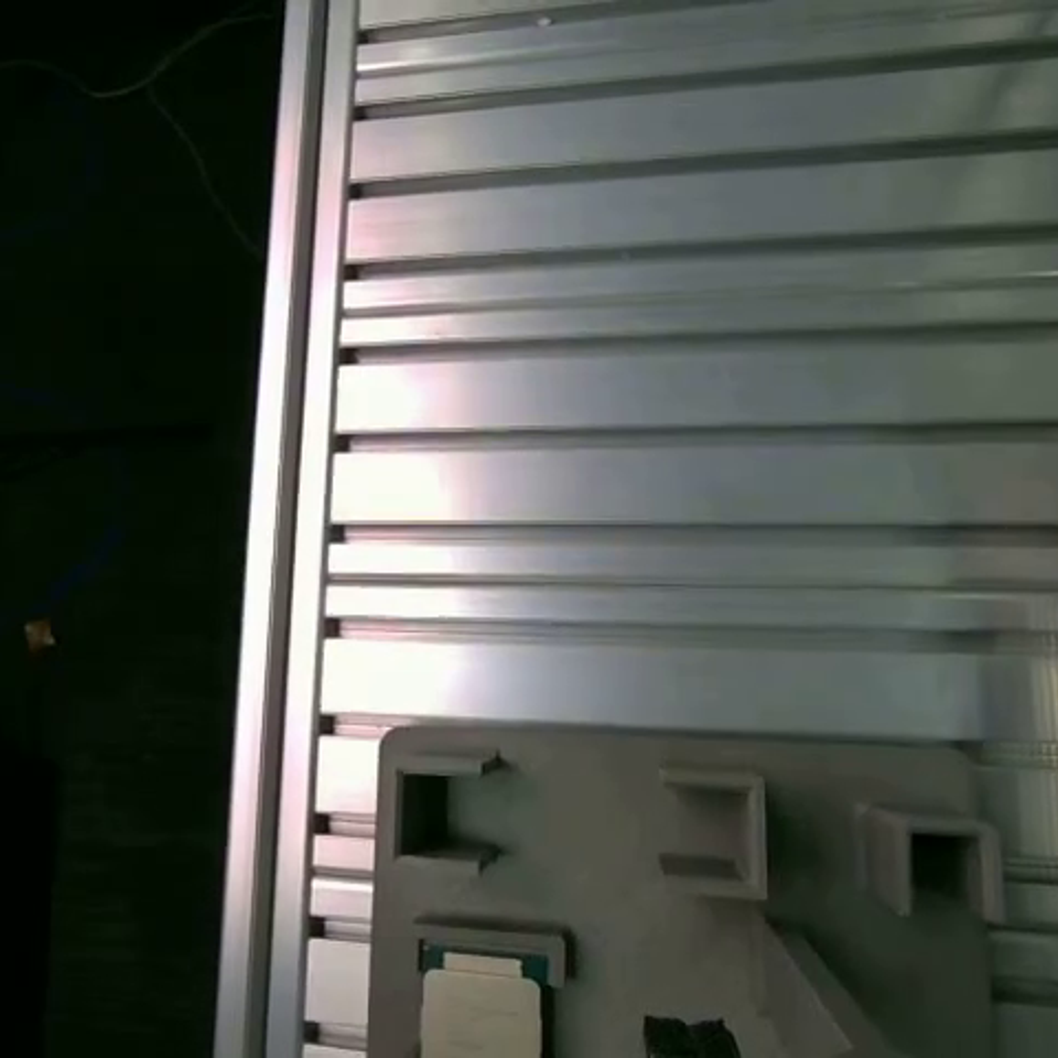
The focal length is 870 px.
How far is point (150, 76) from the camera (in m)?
1.312
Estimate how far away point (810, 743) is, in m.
0.323
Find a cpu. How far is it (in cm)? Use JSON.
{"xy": [483, 1003], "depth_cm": 31.9}
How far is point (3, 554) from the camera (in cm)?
124.2
